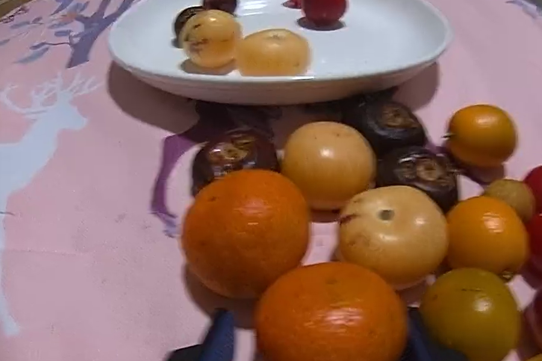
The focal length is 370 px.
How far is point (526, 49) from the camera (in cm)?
31.2
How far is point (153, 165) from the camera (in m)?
0.18
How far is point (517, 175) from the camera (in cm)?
19.1
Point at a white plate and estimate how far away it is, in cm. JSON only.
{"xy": [392, 33], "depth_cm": 27.6}
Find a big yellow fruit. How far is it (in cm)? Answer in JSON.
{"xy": [392, 229], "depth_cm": 12.5}
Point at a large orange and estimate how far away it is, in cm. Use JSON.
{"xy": [332, 327], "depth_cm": 9.4}
